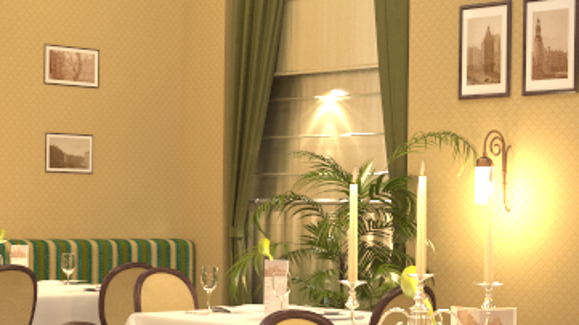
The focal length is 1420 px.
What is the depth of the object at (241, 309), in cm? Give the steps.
Endpoints: (212, 310), (264, 310)
Real size ≈ 26.1 cm
Size in the image = 264 − 212 = 52 px
Distance from the camera = focal length × real size ÷ size in the image = 1420 × 26.1 ÷ 52 = 712.7 cm
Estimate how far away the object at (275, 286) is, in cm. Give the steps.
Endpoints: (276, 258), (276, 311)
Real size ≈ 25.0 cm
Size in the image = 311 − 258 = 53 px
Distance from the camera = focal length × real size ÷ size in the image = 1420 × 25.0 ÷ 53 = 669.8 cm
